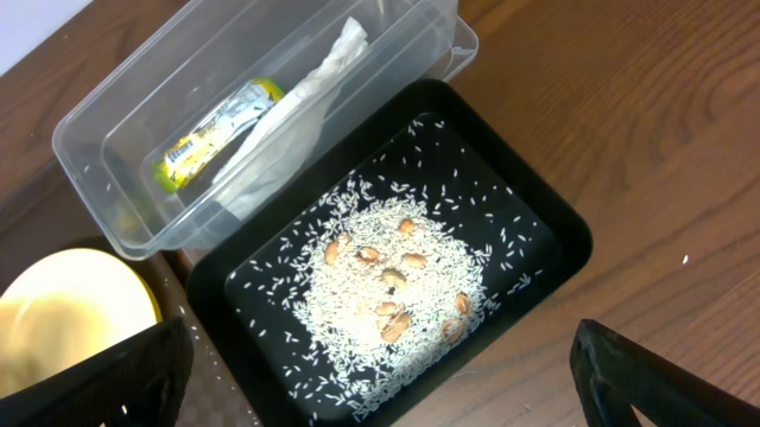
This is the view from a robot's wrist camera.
the black tray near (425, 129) left-right relation to gripper: right
the black tray along-axis distance ahead of gripper: 264 mm
